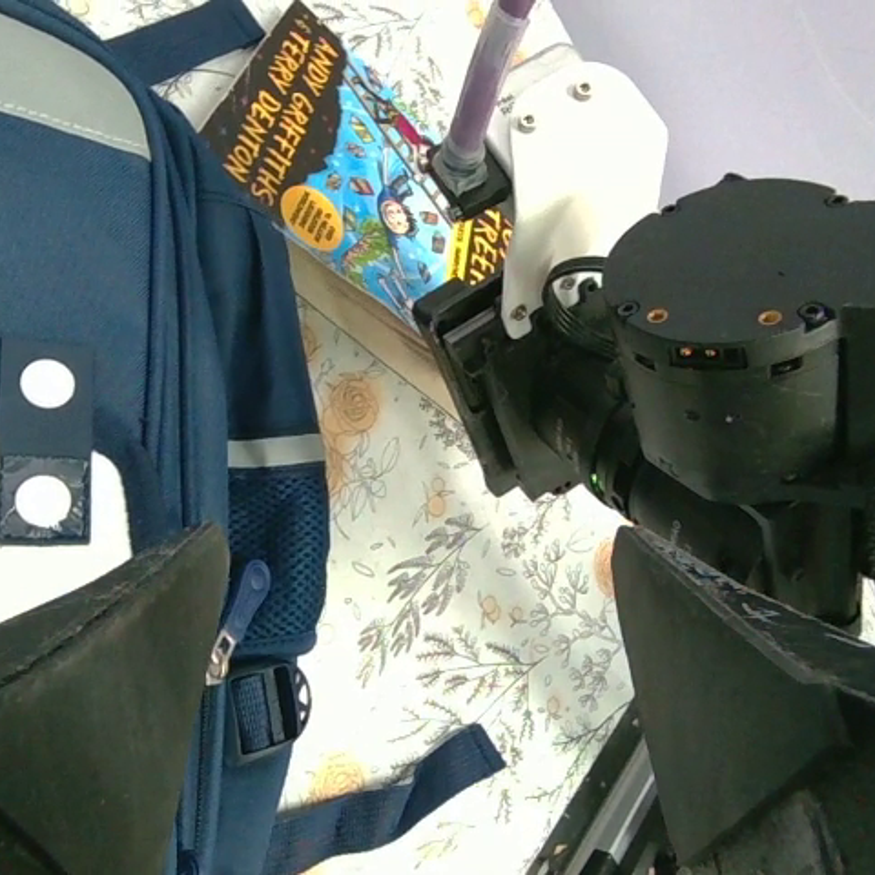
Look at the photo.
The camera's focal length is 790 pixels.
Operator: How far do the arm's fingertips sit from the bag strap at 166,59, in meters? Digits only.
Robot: 0.303
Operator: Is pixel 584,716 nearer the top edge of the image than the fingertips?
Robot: no
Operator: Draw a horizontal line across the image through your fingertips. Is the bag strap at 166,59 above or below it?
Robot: above
